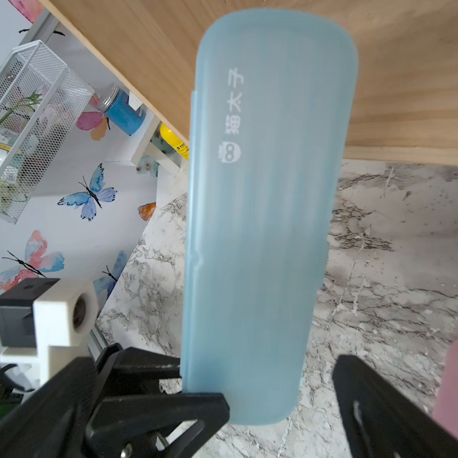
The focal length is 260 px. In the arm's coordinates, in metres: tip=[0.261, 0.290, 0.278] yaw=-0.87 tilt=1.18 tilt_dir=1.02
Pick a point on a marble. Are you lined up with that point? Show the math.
Marble: pixel (450, 260)
Spot straight below the gripper: (368, 405)
Gap right in the picture ≈ 0.121 m
Gap up in the picture ≈ 0.122 m
Picture right, in the arm's axes = (cos(yaw), sin(yaw)) = (cos(-0.87), sin(-0.87)) = (0.645, -0.764)
Picture up, in the arm's axes = (-sin(yaw), cos(yaw)) = (0.764, 0.645)
Move = gap right · picture right + gap up · picture up = 0.121 · (0.645, -0.764) + 0.122 · (0.764, 0.645) = (0.171, -0.014) m
New position = tip + move = (0.261, 0.290) + (0.171, -0.014) = (0.432, 0.276) m
Length of the move = √(0.171² + (-0.014)²) = 0.172 m
Lined up (within 0.02 m)? 0.172 ≥ 0.02, so no
